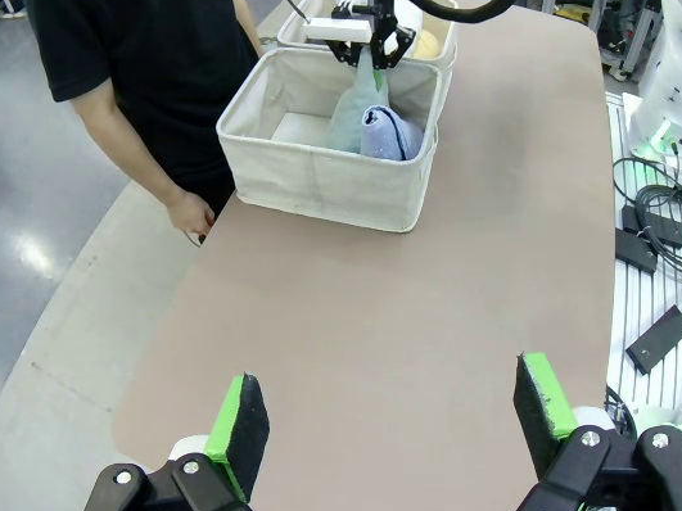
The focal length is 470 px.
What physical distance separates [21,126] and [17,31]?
161.7 centimetres

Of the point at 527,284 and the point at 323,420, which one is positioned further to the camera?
the point at 527,284

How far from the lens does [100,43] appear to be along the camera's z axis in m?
0.611

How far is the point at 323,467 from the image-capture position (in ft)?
1.647

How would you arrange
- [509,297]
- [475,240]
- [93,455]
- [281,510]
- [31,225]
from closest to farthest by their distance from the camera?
[281,510] → [509,297] → [475,240] → [93,455] → [31,225]

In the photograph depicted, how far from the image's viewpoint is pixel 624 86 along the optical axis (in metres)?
2.140

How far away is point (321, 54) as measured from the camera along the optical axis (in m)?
0.685

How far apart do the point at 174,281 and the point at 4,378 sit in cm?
83.4

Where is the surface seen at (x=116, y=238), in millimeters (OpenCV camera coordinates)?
(-922, -67, 1762)

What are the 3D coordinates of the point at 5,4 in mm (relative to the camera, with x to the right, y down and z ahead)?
(-3126, -2309, 3059)

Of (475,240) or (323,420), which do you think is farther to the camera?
(475,240)

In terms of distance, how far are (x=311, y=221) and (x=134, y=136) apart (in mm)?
365

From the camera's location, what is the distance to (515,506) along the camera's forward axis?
0.462m

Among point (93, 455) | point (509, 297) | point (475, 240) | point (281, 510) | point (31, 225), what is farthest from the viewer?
point (31, 225)

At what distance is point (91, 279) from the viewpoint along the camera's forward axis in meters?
1.662

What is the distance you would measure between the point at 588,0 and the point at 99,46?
2703 mm

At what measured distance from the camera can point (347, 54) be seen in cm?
60.0

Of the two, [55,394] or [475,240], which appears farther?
[55,394]

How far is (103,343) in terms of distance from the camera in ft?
4.971

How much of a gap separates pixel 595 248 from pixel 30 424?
1.790 metres

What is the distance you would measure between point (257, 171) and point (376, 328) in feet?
0.883

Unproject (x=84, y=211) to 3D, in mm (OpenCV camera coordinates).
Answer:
(-1146, -192, 1860)

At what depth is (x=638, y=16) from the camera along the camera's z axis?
1.874 m
